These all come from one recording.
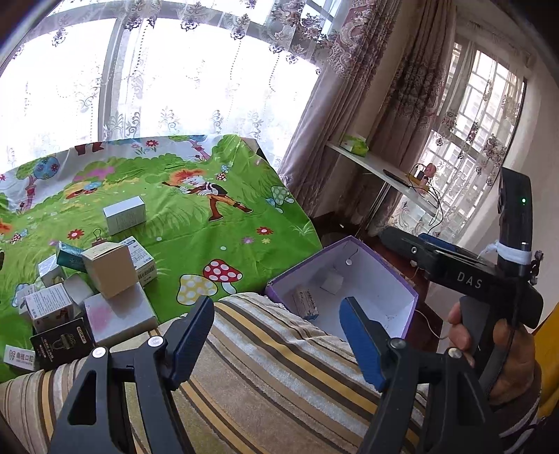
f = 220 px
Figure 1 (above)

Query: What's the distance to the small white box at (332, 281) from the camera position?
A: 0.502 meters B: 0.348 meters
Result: A
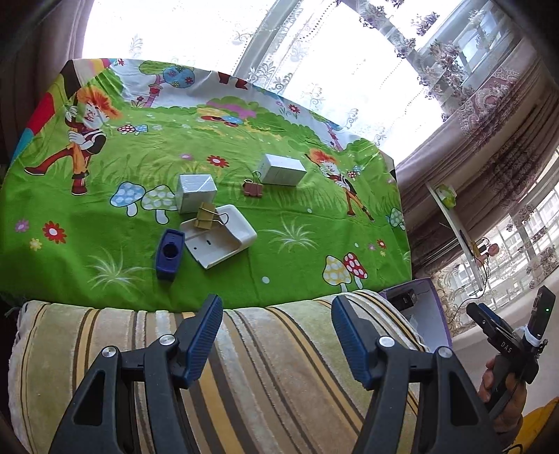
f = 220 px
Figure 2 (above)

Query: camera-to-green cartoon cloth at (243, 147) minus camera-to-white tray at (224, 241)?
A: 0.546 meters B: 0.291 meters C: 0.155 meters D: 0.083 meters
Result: C
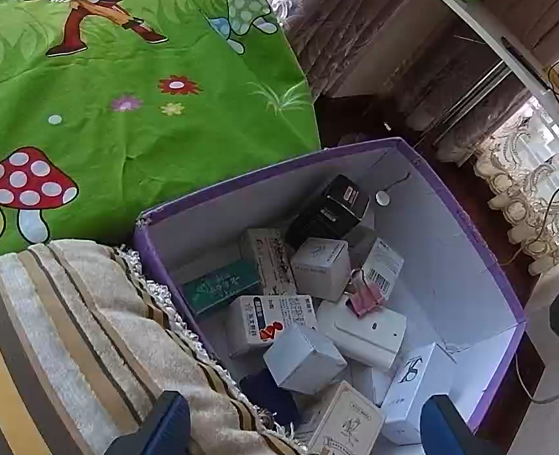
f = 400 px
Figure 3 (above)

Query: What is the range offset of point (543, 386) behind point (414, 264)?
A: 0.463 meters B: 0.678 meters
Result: B
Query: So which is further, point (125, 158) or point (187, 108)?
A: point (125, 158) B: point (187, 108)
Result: B
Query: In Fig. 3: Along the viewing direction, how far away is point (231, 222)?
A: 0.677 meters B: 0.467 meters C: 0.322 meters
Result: C
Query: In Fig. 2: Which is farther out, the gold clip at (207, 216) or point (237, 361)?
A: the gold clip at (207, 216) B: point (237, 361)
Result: A
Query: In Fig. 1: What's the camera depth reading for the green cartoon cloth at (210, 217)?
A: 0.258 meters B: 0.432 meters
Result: B
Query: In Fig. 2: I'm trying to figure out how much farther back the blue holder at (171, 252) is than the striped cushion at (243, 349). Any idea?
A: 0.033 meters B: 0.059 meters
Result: B
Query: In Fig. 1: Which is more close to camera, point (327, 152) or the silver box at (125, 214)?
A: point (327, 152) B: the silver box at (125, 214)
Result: B
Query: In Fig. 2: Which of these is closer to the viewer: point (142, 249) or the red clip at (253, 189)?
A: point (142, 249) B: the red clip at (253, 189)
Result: A
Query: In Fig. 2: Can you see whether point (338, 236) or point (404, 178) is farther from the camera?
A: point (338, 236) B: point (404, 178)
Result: B
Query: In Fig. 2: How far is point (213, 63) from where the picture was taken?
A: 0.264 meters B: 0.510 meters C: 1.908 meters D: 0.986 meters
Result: B
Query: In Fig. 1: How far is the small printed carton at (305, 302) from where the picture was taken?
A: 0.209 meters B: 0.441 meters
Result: B
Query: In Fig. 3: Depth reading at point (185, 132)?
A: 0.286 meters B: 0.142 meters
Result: A
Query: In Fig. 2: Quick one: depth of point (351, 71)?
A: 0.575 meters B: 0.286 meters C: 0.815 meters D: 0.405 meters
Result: A
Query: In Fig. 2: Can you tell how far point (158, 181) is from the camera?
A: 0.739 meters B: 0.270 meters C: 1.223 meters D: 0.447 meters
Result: B
